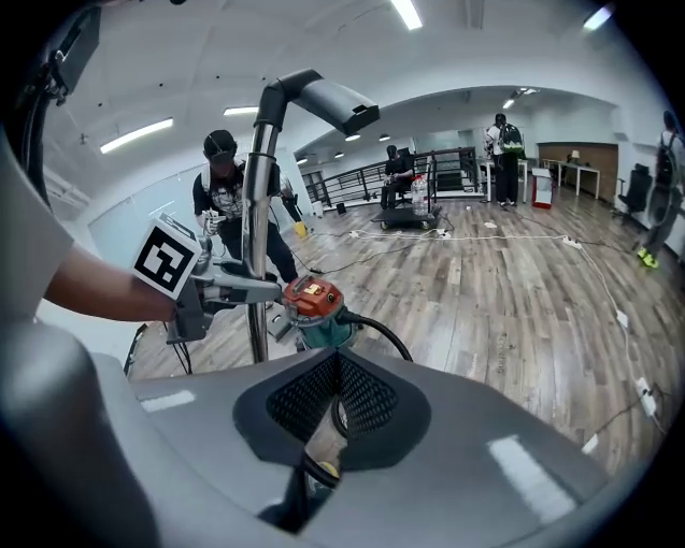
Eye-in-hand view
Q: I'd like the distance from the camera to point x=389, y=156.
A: 101.3 in.
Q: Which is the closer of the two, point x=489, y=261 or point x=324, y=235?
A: Point x=489, y=261.
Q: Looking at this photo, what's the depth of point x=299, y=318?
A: 29.2 in.
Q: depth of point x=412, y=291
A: 46.4 in.
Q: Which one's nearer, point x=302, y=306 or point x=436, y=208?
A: Point x=302, y=306.
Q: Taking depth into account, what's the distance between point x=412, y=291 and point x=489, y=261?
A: 31.3 in.
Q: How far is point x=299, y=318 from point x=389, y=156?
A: 126.9 in.
